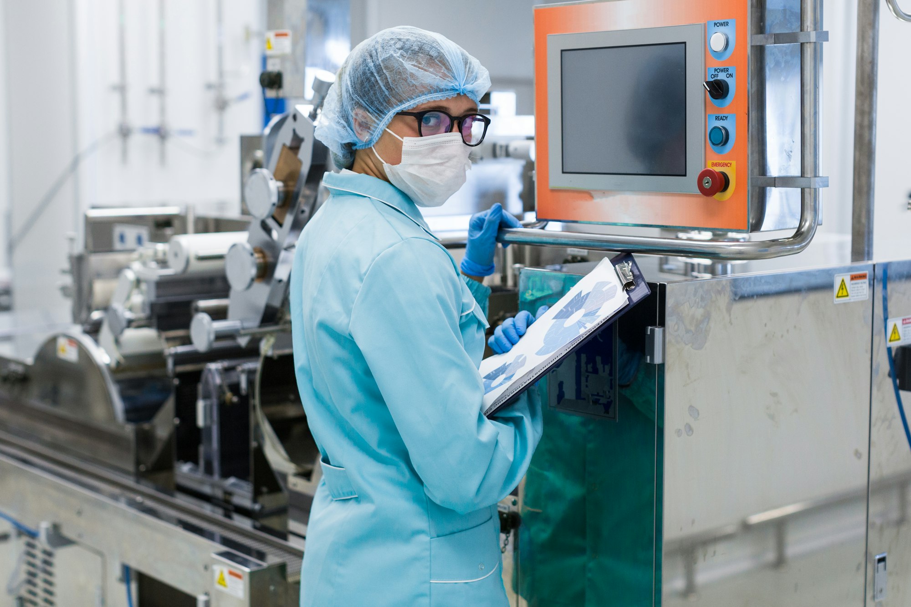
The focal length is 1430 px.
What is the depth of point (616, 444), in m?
2.176
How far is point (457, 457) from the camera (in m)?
1.940
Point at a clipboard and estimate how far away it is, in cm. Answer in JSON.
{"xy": [576, 341], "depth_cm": 196.9}
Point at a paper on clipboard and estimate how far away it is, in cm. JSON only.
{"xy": [555, 332], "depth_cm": 204.0}
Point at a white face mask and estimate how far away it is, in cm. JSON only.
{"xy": [429, 168], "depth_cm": 206.1}
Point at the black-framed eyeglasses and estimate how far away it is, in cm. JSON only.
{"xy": [447, 122], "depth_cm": 206.1}
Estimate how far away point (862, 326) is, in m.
2.380
